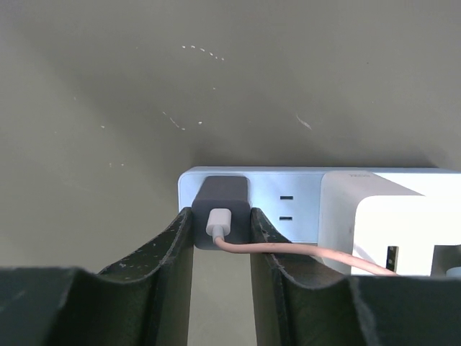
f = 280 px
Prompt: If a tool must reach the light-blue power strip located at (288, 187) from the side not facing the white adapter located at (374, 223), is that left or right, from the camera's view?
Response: left

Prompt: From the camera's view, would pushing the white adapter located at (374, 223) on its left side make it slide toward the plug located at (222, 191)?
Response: no

